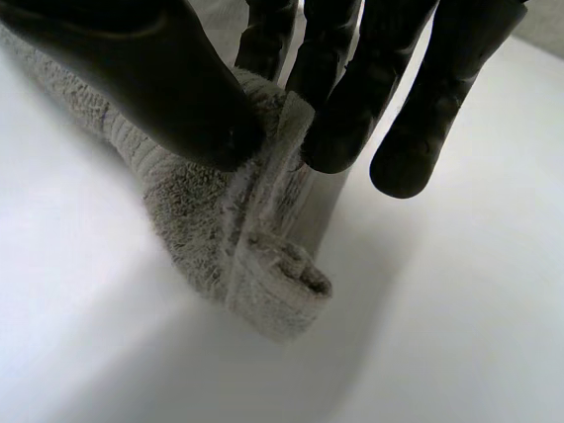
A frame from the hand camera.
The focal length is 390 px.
When you look at this photo, can you tell me which of the two, the surface at (472, 342) or the surface at (96, 306), is positioned farther away from the camera that took it? Reply in plain English. Of the two, the surface at (472, 342) and the surface at (96, 306), the farther is the surface at (472, 342).
Looking at this photo, what's the depth of the surface at (240, 412)? Reply in plain English. In camera coordinates, the surface at (240, 412) has a depth of 13 cm.
The surface at (407, 403) is how far from the camera? Reply in plain English. The picture puts the surface at (407, 403) at a depth of 14 cm.
What's the depth of the surface at (503, 343) in this frame? Reply in plain English. The camera depth at the surface at (503, 343) is 17 cm.
The surface at (447, 347): more than 30 cm from the lens or not? Yes or no? No
Estimate depth: the surface at (381, 332). Reply in plain English. The surface at (381, 332) is at a depth of 16 cm.
